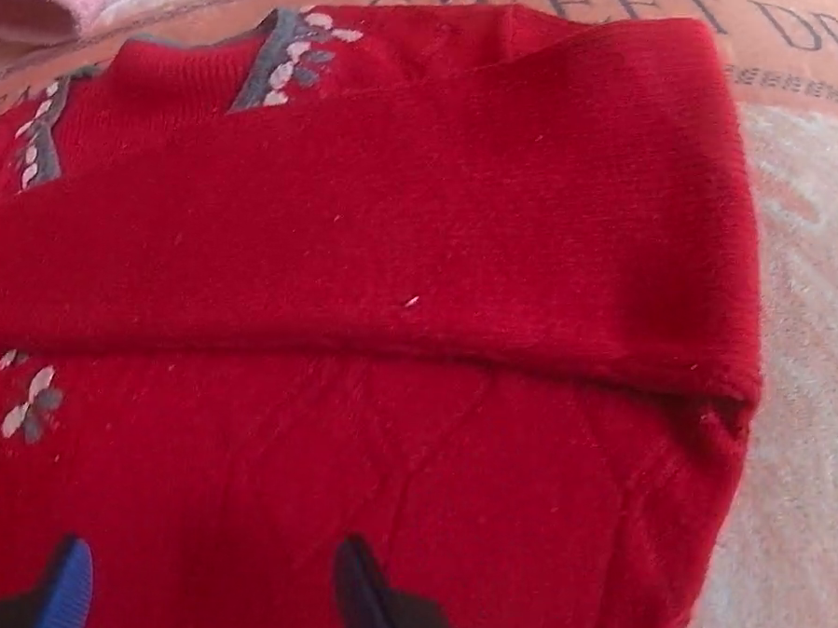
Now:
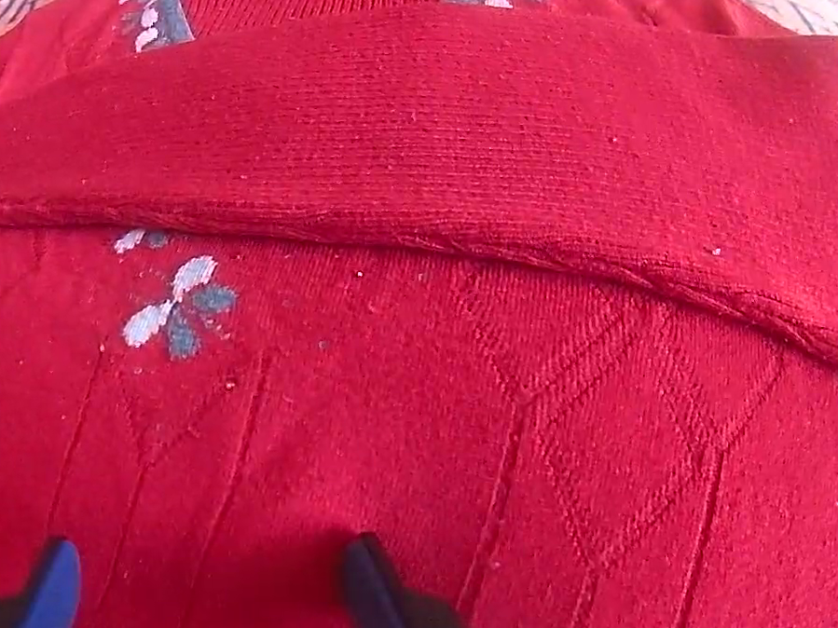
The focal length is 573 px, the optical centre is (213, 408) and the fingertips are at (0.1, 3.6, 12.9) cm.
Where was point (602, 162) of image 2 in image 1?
[318, 244]
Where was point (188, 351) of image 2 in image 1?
[35, 438]
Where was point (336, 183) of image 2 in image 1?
[122, 304]
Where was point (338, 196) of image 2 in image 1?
[120, 315]
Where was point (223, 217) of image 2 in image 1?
[54, 340]
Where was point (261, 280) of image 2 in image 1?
[77, 383]
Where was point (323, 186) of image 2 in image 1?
[114, 308]
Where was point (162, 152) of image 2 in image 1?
[24, 288]
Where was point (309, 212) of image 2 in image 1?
[102, 331]
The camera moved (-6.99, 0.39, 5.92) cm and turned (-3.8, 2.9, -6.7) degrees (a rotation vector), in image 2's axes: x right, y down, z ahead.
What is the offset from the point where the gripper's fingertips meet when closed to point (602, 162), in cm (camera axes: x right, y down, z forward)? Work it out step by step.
In image 1: (318, 244)
Lens distortion: too large to triangulate
Depth ≈ 11.5 cm
Right of the camera ≈ 10.2 cm
Down from the camera ≈ -6.5 cm
Offset = (right, down, depth) - fingertips = (10.2, -6.5, 11.5) - (0.1, 3.6, 12.9) = (10.1, -10.1, -1.4) cm
Between the fingers? no
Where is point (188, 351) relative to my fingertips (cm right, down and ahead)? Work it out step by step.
In image 1: (35, 438)
Lens distortion: small
Without the rotation = (35, 438) rotated by (3.8, -2.9, 6.7) degrees = (3, 377)
Shift in x = 3 - 188 = -185 px
Pixels from centre = 3 - 213 = -210 px
Depth = (focal length · move right - pixels from centre · move ahead) / shift = (573 · (-6.99) - (-210) · 5.92) / (-185) = (-4005.27 - (-1243.2)) / (-185) = -2762.07 / (-185) = 14.9 cm
Right of the camera = (x - centre x) · depth / focal length = (188 - 213) · 14.9 / 573 = -0.7 cm
Down from the camera = (y - centre y) · depth / focal length = (351 - 408) · 14.9 / 573 = -1.5 cm
Offset = (right, down, depth) - fingertips = (-0.7, -1.5, 14.9) - (0.1, 3.6, 12.9) = (-0.8, -5.1, 2.0) cm
Between the fingers? no
